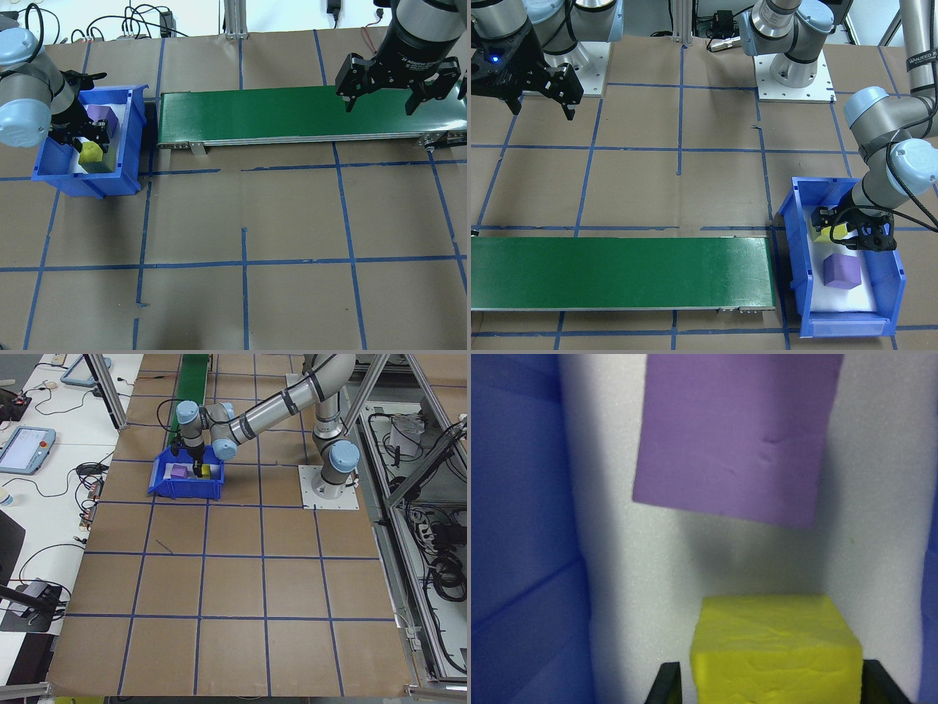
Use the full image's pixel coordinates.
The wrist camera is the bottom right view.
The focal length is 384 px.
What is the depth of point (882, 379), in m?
0.171
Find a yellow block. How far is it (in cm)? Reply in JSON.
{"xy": [774, 667], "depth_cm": 13.7}
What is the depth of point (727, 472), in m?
0.121
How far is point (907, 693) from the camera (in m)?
0.205
